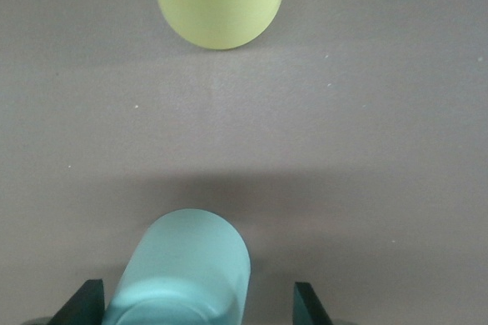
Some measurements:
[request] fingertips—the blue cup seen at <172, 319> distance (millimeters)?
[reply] 43 millimeters
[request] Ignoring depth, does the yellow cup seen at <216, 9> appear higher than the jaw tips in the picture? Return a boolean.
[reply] True
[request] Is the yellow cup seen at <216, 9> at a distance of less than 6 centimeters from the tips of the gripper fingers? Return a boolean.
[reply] False
